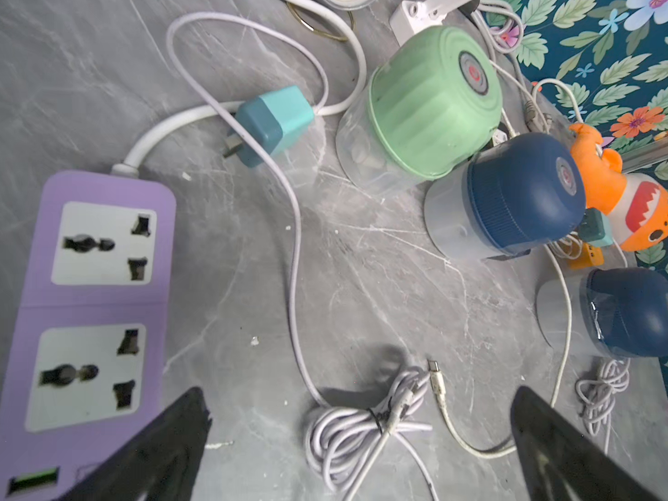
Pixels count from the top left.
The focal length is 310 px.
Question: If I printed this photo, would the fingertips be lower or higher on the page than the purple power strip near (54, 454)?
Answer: Higher

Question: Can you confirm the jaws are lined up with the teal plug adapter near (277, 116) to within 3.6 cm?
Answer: No

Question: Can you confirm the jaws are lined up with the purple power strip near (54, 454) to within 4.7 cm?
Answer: No

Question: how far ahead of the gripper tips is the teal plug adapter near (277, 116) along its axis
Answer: 5.3 in

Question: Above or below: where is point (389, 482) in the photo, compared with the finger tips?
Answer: Below

